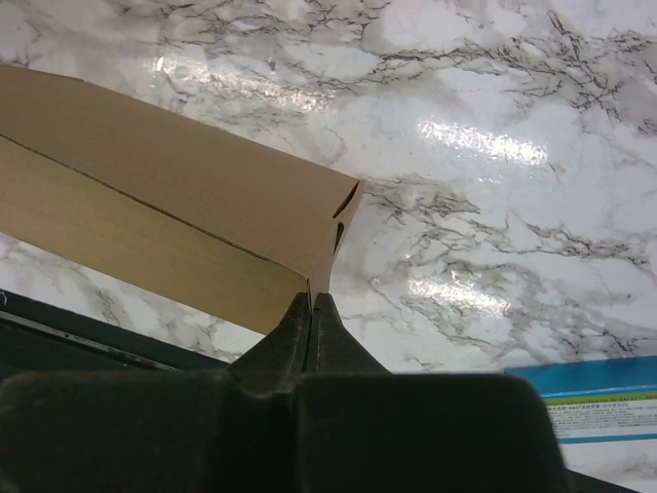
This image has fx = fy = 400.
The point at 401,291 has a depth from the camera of 0.36 meters.
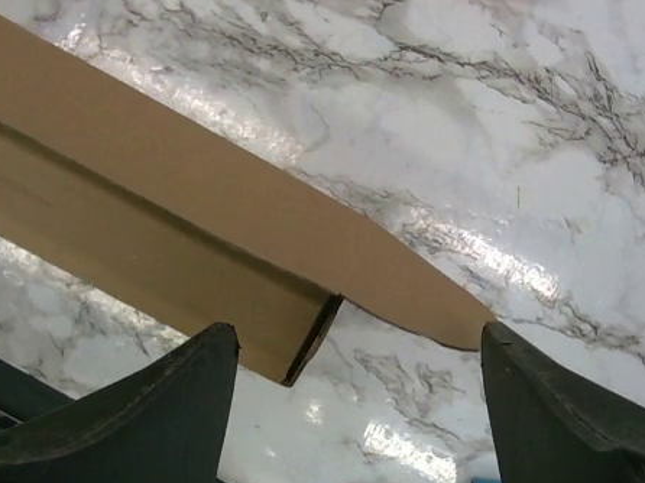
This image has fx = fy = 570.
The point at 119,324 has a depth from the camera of 0.37 meters.
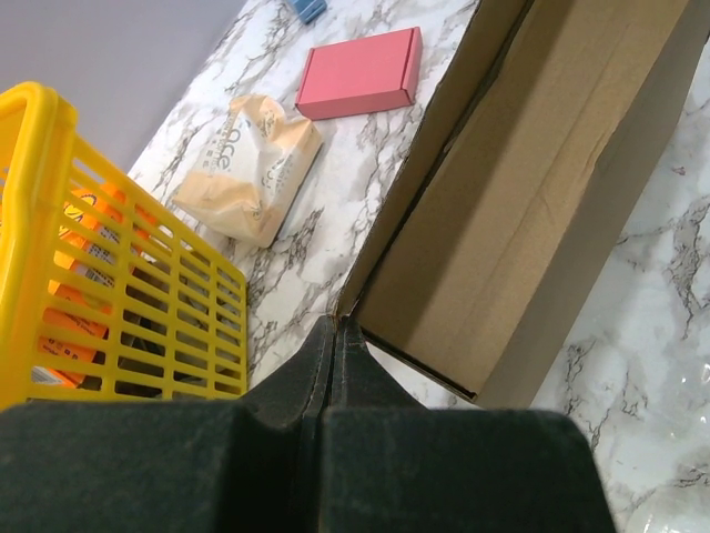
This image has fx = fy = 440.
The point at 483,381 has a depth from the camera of 0.16 meters.
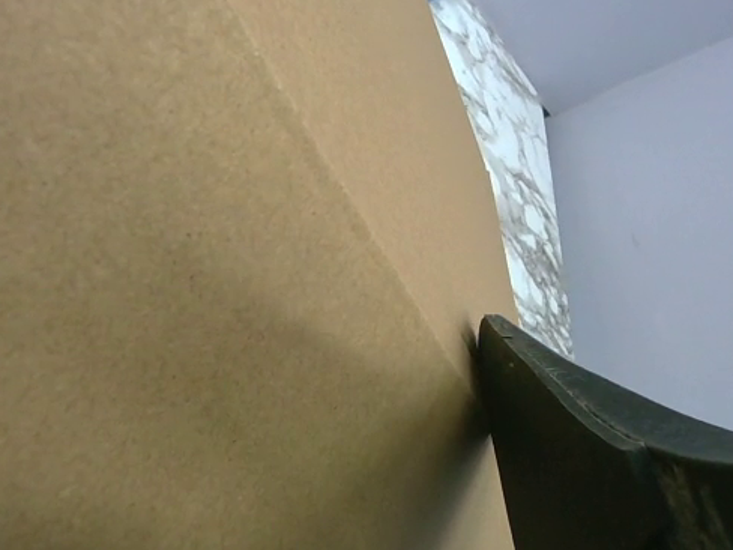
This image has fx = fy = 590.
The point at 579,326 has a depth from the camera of 0.71 meters.
